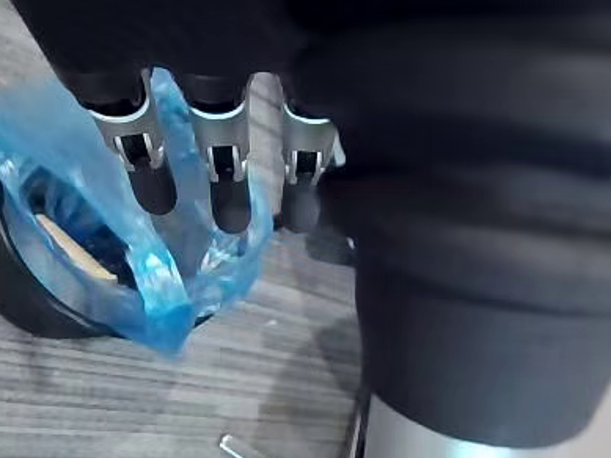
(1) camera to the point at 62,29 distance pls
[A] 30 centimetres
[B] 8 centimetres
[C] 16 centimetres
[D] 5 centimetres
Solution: [B]
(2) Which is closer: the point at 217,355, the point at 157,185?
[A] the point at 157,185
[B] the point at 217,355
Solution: [A]
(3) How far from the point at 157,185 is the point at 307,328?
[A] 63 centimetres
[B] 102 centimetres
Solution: [A]
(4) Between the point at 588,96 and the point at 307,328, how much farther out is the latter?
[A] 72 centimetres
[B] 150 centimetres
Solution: [A]
